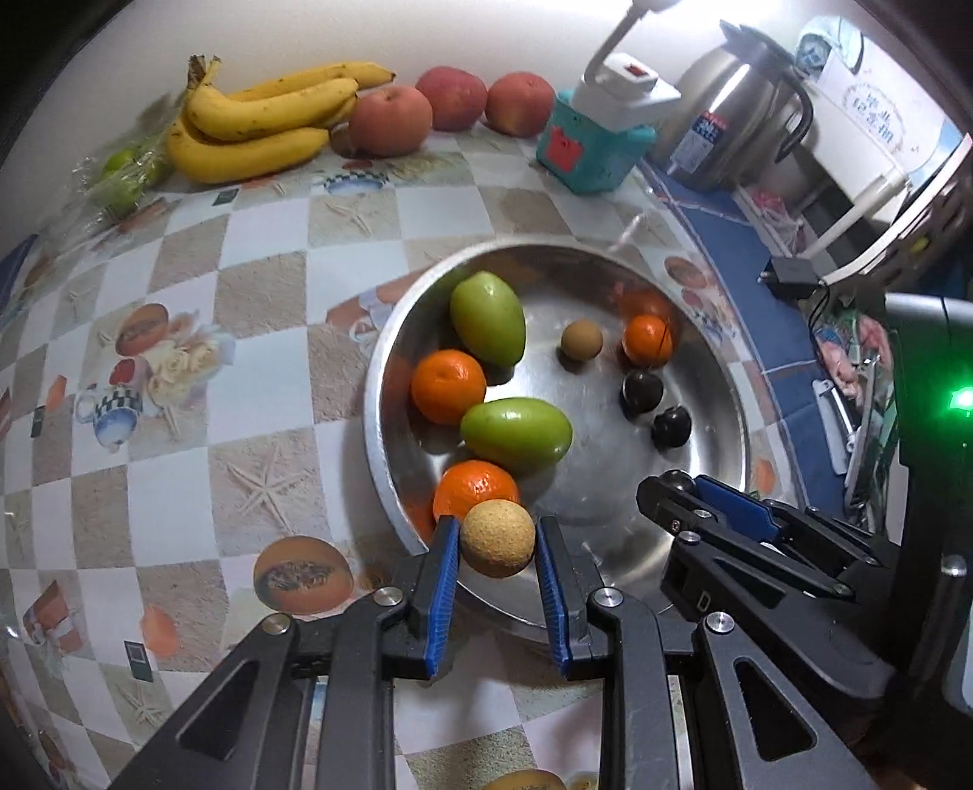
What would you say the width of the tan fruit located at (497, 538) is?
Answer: 2.3 cm
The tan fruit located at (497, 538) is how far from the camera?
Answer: 10.5 cm
